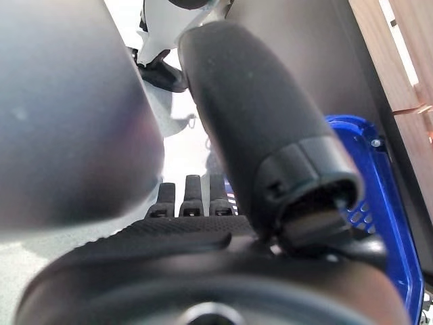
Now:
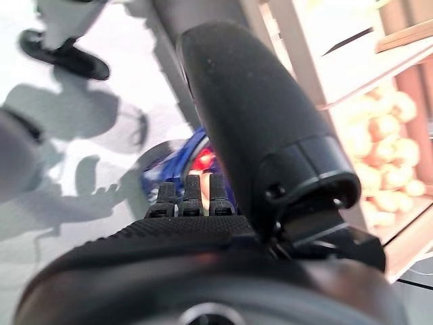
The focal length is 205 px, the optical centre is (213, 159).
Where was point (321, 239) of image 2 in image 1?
on the gripper
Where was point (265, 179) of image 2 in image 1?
on the gripper
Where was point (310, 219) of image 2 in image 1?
on the gripper
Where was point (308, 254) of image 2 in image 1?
on the gripper
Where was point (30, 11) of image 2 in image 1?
[123, 32]
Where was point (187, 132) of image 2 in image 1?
hidden
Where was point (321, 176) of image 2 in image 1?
on the gripper
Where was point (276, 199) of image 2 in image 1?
on the gripper
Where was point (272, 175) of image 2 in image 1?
on the gripper
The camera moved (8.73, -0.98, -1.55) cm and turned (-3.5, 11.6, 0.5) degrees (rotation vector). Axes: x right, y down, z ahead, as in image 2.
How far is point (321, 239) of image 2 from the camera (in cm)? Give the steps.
Match in image 1: it moves with the camera, so can't triangulate
Estimated depth: about 5.5 cm
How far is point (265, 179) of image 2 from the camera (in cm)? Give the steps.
Match in image 1: it moves with the camera, so can't triangulate
Estimated depth: about 5.5 cm
